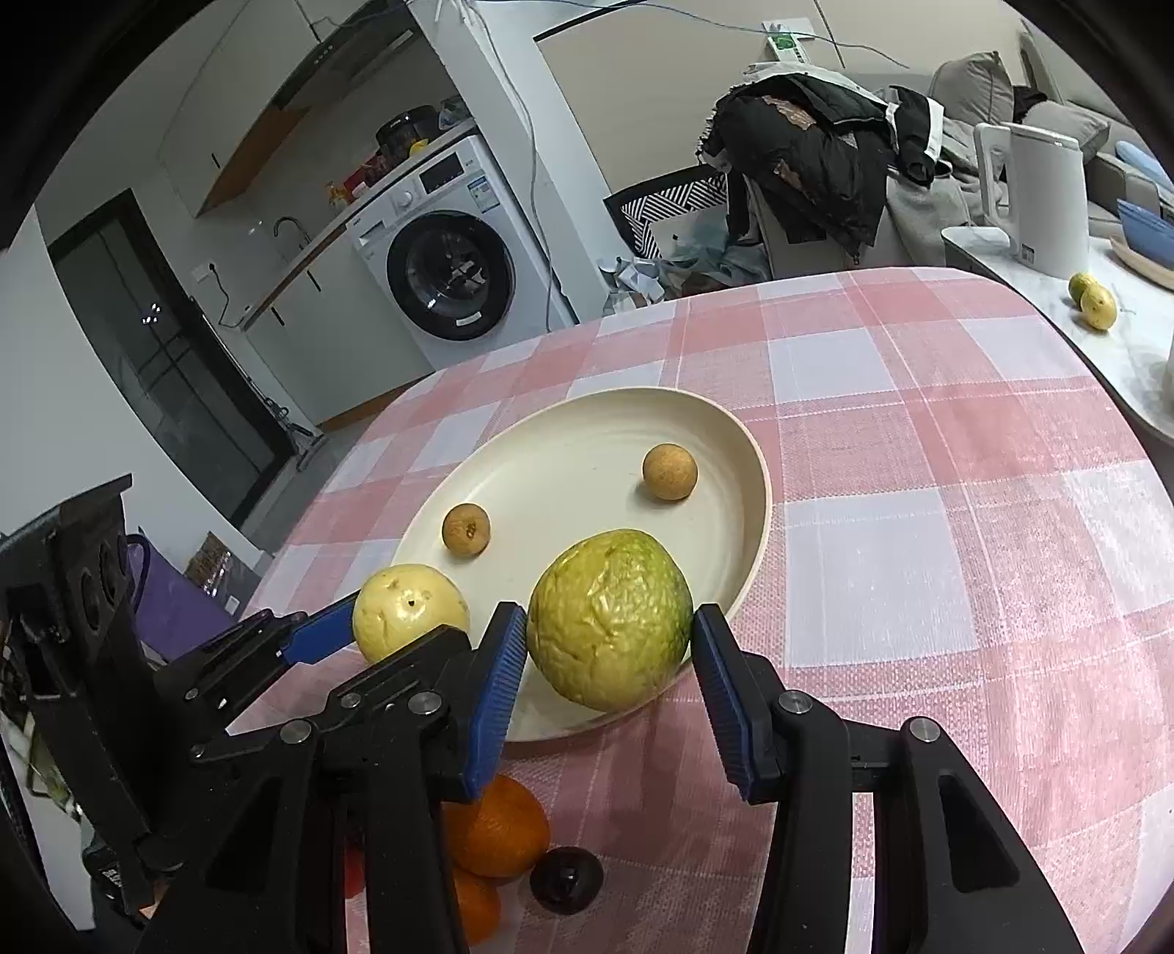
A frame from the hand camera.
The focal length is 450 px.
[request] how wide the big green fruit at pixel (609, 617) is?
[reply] ~1.7 inches.
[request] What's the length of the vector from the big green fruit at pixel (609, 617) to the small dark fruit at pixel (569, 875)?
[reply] ~3.3 inches.
